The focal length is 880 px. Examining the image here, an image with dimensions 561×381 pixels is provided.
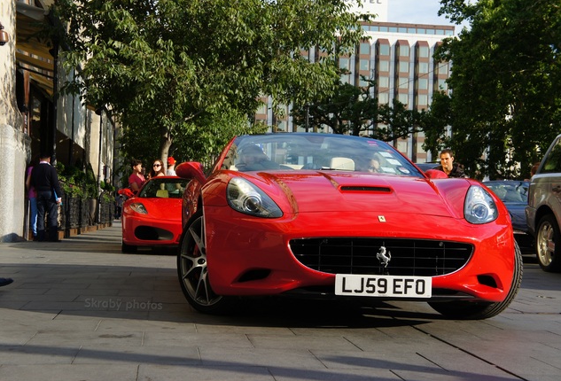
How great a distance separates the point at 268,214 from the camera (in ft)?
17.8

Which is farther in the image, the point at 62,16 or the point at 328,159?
the point at 62,16

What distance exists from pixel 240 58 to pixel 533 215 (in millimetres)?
11626

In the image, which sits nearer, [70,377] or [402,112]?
[70,377]

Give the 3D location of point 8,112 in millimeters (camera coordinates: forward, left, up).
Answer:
(16143, 5004, 1426)

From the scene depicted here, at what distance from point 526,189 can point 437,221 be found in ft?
39.8

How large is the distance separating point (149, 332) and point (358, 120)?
7003 centimetres

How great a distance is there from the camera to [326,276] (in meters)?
5.23

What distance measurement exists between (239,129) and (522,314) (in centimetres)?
3395

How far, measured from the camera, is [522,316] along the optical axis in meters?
6.57

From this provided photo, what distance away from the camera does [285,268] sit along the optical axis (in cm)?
525

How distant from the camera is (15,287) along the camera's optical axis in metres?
7.57

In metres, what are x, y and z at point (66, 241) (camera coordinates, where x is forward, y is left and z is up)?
(17.33, 4.23, -1.01)

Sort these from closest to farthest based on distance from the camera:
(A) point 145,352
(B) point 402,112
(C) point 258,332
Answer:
(A) point 145,352, (C) point 258,332, (B) point 402,112

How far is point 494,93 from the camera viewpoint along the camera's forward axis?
36.4 meters

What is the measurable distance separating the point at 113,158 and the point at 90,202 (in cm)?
2586

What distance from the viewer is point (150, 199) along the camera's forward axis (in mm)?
13689

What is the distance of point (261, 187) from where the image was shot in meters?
5.67

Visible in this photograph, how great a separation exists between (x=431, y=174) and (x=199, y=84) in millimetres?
15322

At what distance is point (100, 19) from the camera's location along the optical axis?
70.3 feet

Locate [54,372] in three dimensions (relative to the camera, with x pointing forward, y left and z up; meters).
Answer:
(3.86, 0.99, -0.80)

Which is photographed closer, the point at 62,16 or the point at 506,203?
the point at 506,203

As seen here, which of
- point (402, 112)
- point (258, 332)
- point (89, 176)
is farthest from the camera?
point (402, 112)
